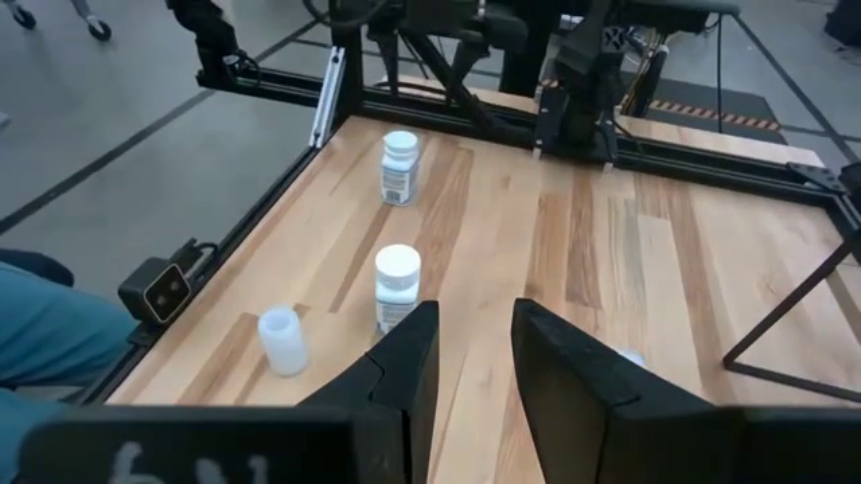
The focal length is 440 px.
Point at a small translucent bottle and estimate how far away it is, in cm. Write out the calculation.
Pixel: (279, 328)
Edge pixels: (263, 346), (301, 337)
Span in the image = √((301 − 263)² + (346 − 337)²) = 39 px
Actual span ≈ 3.0 cm
Depth = focal length × actual span ÷ span in the image = 440 × 3.0 ÷ 39 = 33.8 cm
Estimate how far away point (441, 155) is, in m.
0.668
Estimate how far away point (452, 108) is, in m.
0.732
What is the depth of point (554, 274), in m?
0.500
